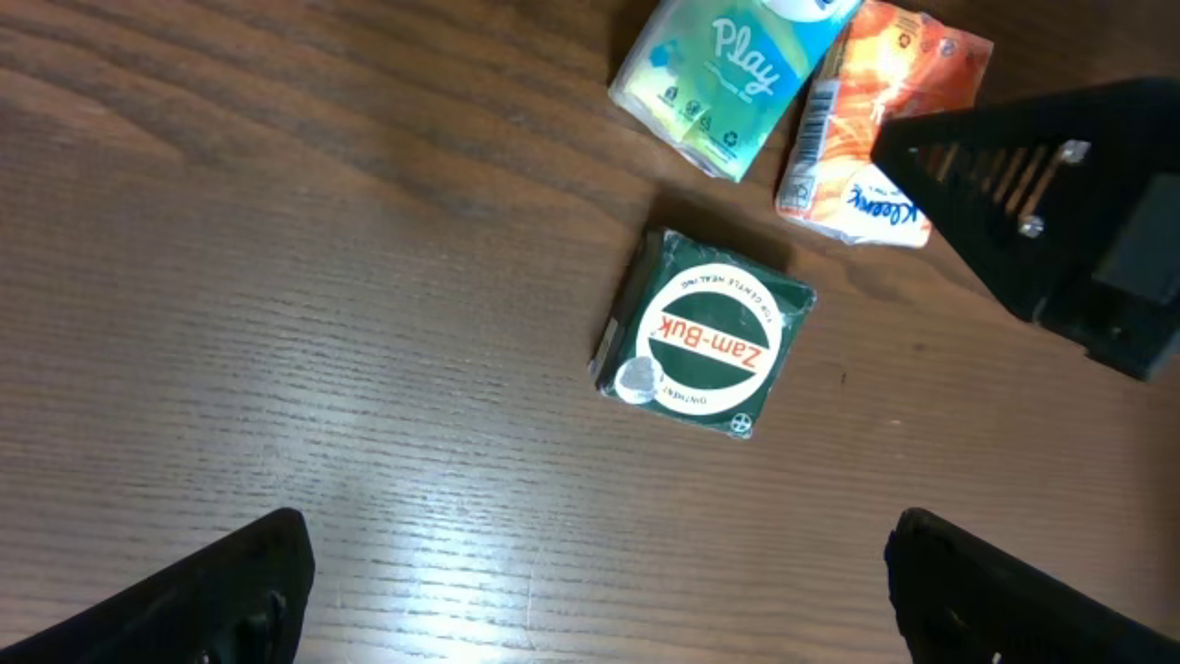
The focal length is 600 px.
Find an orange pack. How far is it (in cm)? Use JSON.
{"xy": [904, 71], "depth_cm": 19.9}
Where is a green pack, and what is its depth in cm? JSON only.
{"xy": [710, 312], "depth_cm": 20.6}
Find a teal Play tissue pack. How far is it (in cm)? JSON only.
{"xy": [727, 54], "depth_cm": 18.1}
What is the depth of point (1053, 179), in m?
0.158
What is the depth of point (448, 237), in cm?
20.7
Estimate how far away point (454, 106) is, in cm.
19.7
